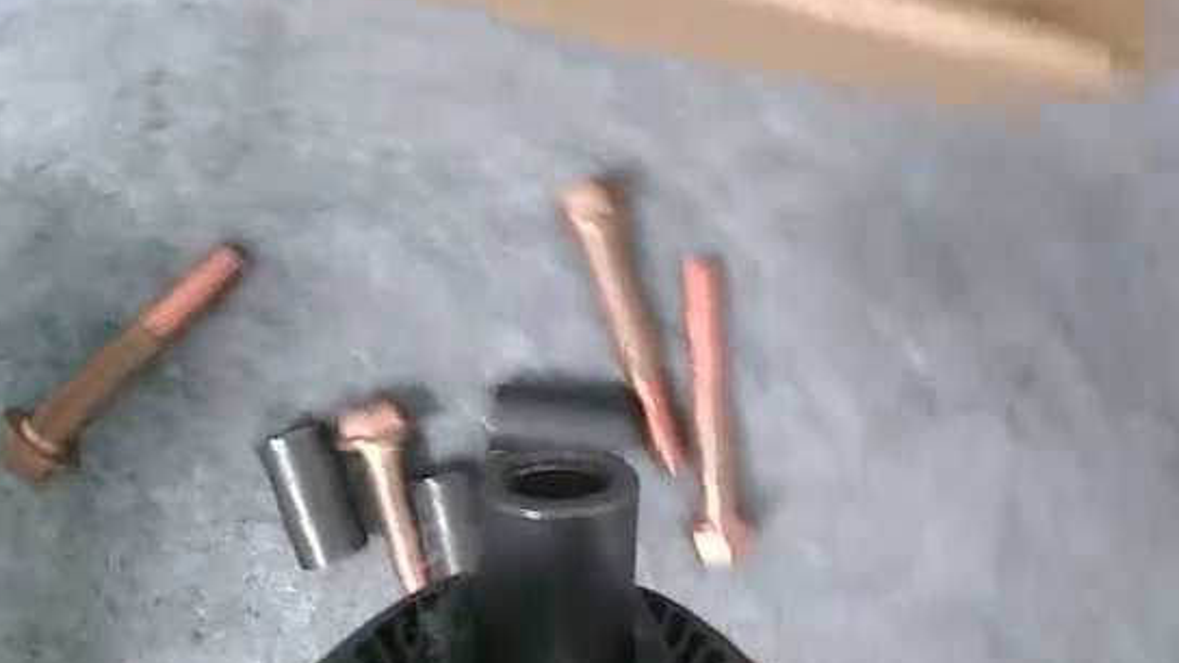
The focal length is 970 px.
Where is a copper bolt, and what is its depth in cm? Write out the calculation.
Position in the image: (37, 445)
Endpoints: (5, 467), (224, 294)
Apparent size = √((224 − 5)² + (467 − 294)²) = 279 px
Physical size ≈ 6.5 cm
Distance = focal length × physical size / apparent size = 970 × 6.5 / 279 = 22.6 cm
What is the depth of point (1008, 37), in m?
0.17
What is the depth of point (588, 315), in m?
0.24
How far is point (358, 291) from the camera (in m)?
0.24
